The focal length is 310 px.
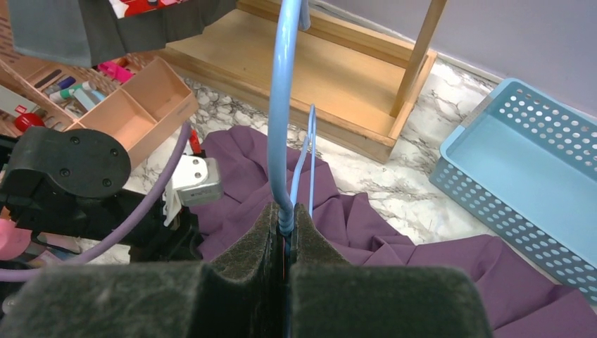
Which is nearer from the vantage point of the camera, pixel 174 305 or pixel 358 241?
pixel 174 305

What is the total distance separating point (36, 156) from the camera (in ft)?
0.67

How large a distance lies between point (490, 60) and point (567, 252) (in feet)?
1.30

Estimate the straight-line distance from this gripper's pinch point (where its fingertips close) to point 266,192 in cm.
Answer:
26.4

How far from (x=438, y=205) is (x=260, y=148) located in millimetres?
296

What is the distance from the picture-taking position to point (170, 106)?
571mm

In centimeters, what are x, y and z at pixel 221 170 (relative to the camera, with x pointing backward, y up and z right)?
(-47.9, 0.1, -12.4)

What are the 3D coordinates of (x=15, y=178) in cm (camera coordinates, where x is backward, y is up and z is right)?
(-20.5, -0.5, -19.3)

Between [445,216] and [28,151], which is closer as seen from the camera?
[28,151]

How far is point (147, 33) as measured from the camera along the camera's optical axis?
46.6 centimetres

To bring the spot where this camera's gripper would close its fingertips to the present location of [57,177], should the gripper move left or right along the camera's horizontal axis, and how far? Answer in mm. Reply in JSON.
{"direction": "left", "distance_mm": 163}

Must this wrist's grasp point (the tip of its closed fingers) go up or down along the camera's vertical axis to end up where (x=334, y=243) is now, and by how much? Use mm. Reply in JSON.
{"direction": "down", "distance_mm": 71}

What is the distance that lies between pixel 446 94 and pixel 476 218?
0.25m

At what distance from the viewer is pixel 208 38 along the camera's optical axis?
25.65 inches

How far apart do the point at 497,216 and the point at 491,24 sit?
0.36 metres

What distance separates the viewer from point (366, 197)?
0.47 meters

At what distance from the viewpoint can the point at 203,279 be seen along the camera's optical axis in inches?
1.35

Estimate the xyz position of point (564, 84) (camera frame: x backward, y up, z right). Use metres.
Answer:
(-0.554, 0.159, 0.486)

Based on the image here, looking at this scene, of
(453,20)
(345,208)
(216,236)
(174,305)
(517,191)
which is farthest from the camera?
(453,20)

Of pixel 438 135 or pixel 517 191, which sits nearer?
pixel 517 191

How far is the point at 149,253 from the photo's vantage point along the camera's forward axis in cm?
31.6

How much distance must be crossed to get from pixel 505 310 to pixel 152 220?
0.44 m

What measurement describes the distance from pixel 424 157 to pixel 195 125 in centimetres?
40.6

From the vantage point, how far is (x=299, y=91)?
580 mm

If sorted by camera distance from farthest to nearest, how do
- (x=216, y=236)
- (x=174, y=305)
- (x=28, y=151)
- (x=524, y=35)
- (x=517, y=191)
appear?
1. (x=524, y=35)
2. (x=517, y=191)
3. (x=216, y=236)
4. (x=28, y=151)
5. (x=174, y=305)

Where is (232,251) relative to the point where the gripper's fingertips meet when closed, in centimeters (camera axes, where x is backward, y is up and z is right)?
(6.2, -0.4, -1.4)

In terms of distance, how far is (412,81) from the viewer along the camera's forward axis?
46.7cm
